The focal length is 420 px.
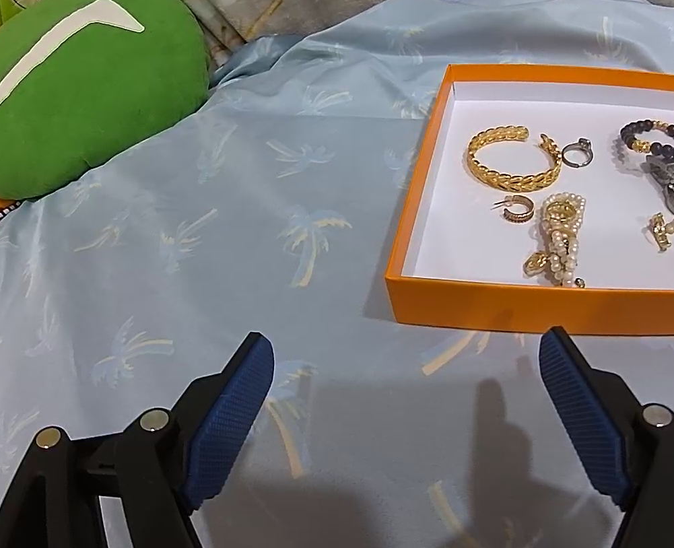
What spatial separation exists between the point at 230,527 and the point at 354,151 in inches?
9.23

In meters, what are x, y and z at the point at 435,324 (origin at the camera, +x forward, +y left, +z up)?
(0.165, -0.040, -0.021)

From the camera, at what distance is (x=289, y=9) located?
1.318 feet

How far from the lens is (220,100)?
1.200 feet

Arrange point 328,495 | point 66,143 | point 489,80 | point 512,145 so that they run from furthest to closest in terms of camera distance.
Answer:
point 66,143, point 489,80, point 512,145, point 328,495

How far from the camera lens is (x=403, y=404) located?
0.148 m

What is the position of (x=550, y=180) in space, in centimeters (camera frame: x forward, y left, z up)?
(20.5, -11.9, 5.1)

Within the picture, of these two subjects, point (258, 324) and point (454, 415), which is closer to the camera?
point (454, 415)

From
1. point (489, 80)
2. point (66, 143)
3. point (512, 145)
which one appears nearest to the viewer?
point (512, 145)

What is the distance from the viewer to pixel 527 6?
0.853 feet

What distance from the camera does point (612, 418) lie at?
6.6cm

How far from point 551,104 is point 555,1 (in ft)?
0.338

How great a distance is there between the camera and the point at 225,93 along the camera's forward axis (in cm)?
37.5

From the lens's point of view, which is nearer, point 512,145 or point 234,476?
point 234,476

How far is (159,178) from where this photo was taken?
12.07 inches

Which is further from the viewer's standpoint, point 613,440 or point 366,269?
point 366,269

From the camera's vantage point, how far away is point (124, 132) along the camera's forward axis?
0.374 metres

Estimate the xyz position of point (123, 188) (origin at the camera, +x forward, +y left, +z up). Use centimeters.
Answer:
(31.6, 18.5, 6.6)

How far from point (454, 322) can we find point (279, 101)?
26.7cm

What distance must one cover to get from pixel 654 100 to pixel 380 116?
0.217 meters

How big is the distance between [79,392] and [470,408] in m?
0.189

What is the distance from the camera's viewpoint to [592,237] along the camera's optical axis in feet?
0.576

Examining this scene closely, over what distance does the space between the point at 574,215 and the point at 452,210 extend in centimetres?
6.6
